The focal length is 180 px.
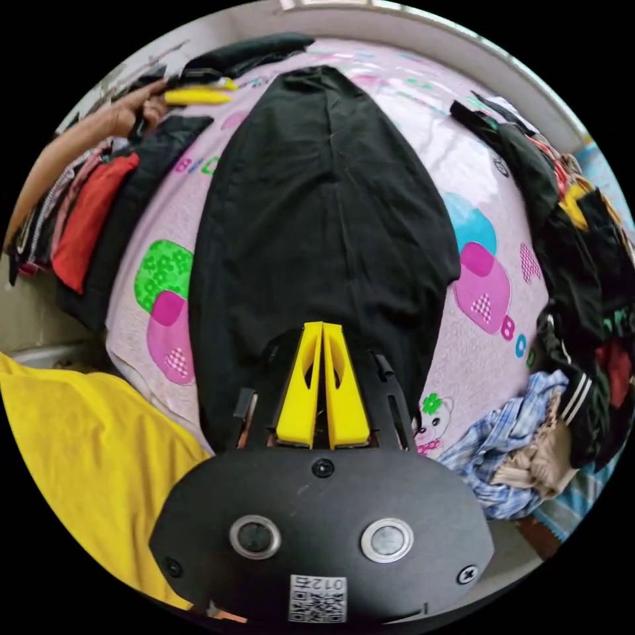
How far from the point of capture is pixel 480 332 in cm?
22.1

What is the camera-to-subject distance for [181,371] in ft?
0.75

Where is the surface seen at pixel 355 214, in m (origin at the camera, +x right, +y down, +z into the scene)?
(0.047, -0.137, 0.208)

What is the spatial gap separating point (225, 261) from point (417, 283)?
0.24m

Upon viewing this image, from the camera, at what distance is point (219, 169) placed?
21.4 cm

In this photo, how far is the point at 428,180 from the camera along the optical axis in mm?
188

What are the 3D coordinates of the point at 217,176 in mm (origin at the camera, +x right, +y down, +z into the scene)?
(-162, -234, 215)

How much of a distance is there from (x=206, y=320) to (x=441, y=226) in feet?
1.06

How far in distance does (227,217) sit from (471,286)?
0.37 meters

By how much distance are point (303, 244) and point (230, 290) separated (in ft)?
0.35

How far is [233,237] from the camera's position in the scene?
219 millimetres

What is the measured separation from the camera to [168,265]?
233 mm

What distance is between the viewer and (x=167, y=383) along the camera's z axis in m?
0.23

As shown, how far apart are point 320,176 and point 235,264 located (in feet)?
0.55

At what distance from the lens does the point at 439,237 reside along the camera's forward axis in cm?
18.7

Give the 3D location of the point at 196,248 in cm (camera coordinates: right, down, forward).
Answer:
(-17.2, -10.6, 21.5)

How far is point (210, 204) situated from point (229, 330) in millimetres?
195

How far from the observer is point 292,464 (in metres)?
0.04
